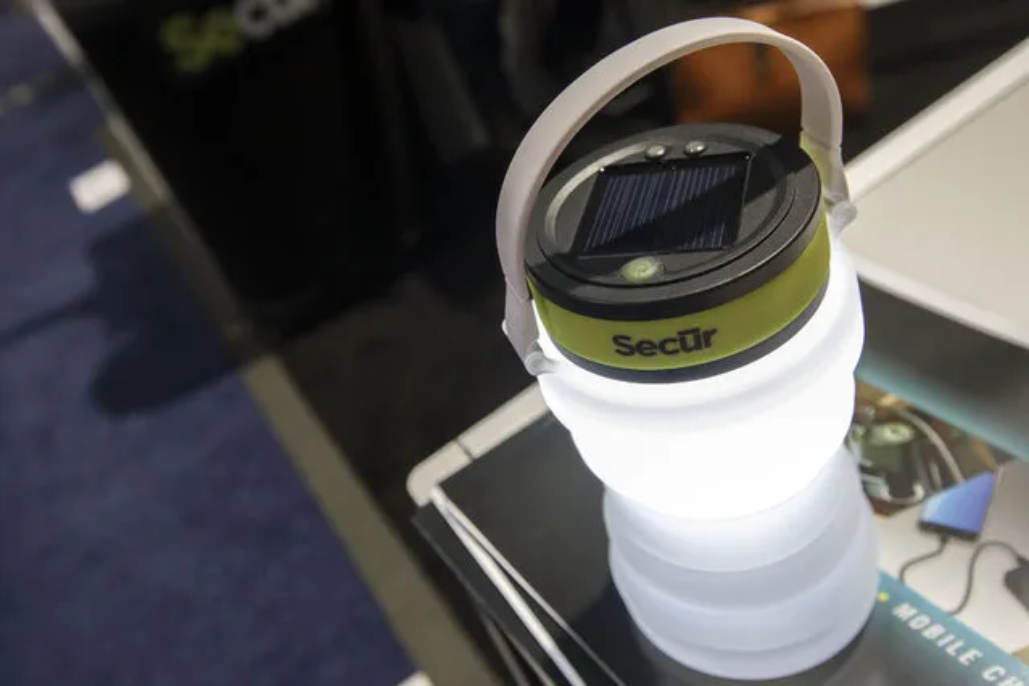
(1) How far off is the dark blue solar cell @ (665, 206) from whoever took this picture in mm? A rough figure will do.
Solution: The dark blue solar cell @ (665, 206) is at a depth of 475 mm.
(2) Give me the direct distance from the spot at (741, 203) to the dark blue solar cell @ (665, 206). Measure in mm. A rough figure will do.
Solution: The estimated distance from the dark blue solar cell @ (665, 206) to the spot at (741, 203) is 24 mm.
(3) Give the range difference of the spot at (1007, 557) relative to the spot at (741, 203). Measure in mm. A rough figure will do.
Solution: The extra depth of the spot at (1007, 557) over the spot at (741, 203) is 78 mm.
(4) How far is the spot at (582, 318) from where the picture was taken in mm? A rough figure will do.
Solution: From the viewpoint of this photo, the spot at (582, 318) is 449 mm away.
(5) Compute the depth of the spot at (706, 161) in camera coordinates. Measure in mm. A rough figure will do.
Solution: The spot at (706, 161) is at a depth of 486 mm.
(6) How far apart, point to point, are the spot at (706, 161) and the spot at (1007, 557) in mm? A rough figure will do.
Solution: Measured point to point, the spot at (706, 161) and the spot at (1007, 557) are 173 mm apart.
